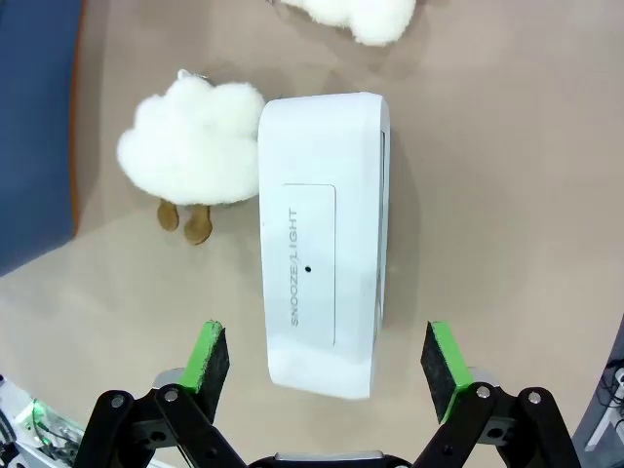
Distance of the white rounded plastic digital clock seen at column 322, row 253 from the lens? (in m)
0.132 m
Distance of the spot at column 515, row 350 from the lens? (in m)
0.196 m
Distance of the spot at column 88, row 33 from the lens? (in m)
0.211 m
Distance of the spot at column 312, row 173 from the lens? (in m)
0.127 m
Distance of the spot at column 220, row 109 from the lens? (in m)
0.168 m
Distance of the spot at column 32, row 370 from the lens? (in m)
0.335 m
